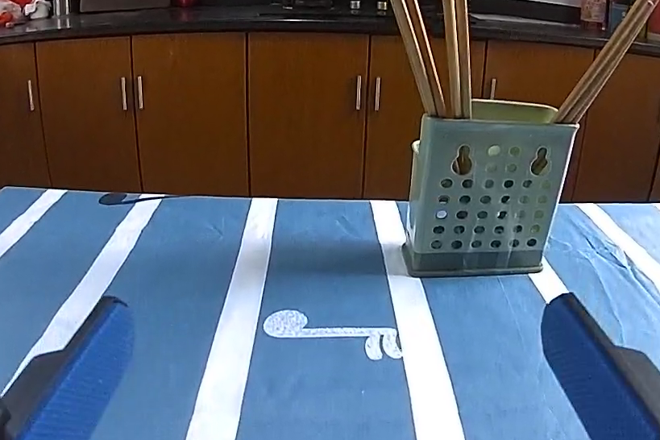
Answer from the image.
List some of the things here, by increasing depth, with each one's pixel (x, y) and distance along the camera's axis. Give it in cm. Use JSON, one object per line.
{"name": "green plastic utensil holder", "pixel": [486, 188], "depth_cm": 40.0}
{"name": "brown wooden cabinet", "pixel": [85, 86], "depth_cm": 150.6}
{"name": "brown wooden cabinet", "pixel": [191, 96], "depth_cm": 154.2}
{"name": "brown wooden cabinet", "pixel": [306, 93], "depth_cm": 156.3}

